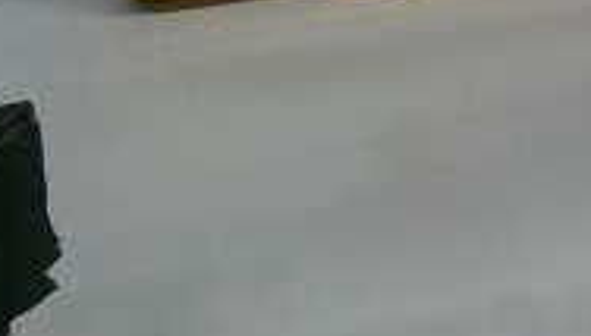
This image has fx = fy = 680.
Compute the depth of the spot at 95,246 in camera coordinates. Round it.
Judging by eye, the spot at 95,246 is 17 centimeters from the camera.
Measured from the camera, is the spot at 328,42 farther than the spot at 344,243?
yes
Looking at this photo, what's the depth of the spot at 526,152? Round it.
The camera is separated from the spot at 526,152 by 19 centimeters.
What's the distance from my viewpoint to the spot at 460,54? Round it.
The camera sees the spot at 460,54 at a depth of 22 centimeters.
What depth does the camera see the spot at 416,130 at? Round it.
Relative to the camera, the spot at 416,130 sits at a depth of 20 centimeters.
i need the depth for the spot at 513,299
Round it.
The camera is separated from the spot at 513,299 by 16 centimeters.
